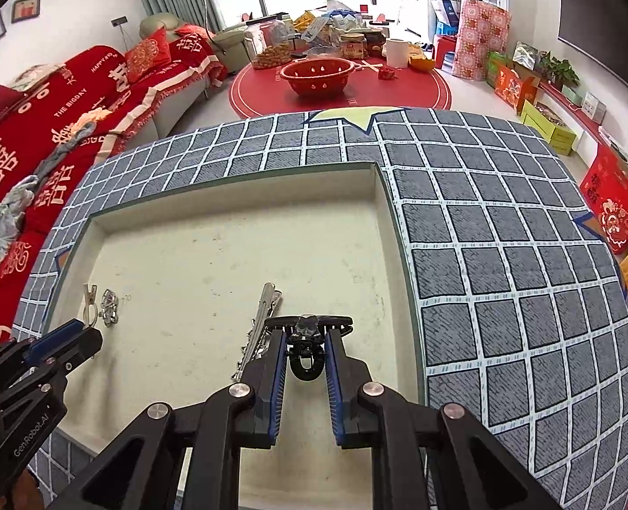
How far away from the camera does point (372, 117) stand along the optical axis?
0.940 ft

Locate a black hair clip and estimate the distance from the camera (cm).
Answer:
(307, 342), 11.1 cm

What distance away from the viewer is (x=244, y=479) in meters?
0.108

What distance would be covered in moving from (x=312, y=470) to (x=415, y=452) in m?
0.097

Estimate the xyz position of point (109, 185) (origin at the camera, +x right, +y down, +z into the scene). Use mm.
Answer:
(-306, -111, 310)

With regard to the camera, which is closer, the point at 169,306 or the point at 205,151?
the point at 169,306

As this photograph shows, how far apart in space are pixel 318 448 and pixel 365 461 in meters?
0.027

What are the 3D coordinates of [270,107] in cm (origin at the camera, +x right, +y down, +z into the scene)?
(-10.4, -36.8, 59.1)

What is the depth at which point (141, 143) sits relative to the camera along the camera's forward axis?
101.2cm

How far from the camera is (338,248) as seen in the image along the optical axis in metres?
0.185

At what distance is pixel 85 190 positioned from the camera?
1.051 feet

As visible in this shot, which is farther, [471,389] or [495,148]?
[495,148]

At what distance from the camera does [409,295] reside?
0.422 feet

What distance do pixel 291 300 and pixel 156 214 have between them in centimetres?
15.4

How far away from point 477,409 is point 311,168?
193 millimetres

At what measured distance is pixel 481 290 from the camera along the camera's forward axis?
156 mm

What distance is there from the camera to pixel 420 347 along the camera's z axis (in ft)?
0.368

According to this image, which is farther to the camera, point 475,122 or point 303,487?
point 475,122
